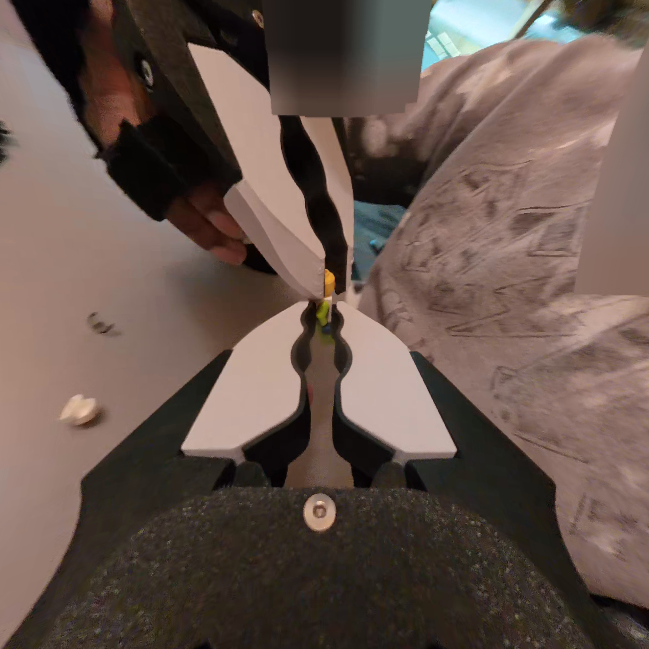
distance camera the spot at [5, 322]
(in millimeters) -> 157 millimeters, roughly.
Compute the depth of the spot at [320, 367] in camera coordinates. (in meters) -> I'd estimate 0.269 meters.
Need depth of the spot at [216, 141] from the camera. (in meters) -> 0.086 meters, roughly.
